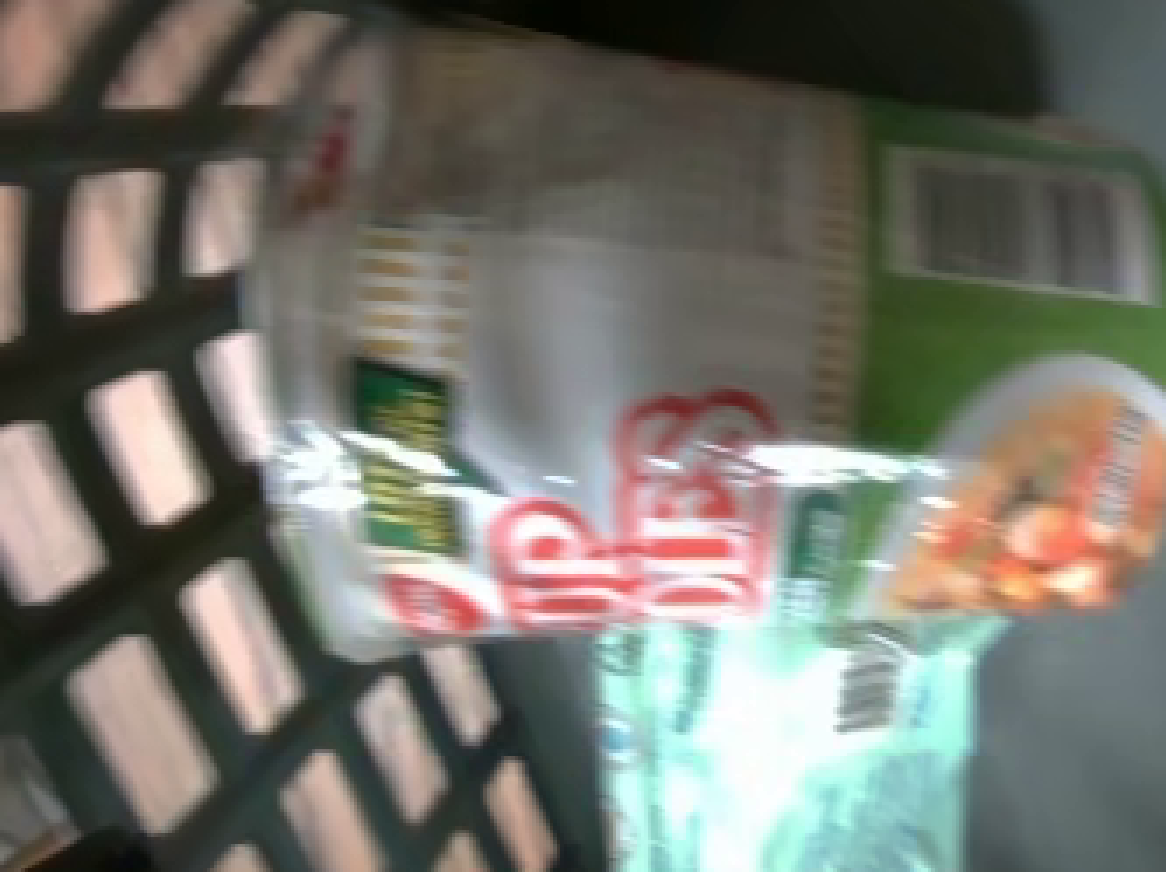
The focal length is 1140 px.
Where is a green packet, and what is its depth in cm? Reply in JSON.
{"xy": [782, 730], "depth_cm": 20.2}
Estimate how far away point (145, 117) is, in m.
0.14
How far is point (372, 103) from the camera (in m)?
0.14
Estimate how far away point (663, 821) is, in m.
0.21
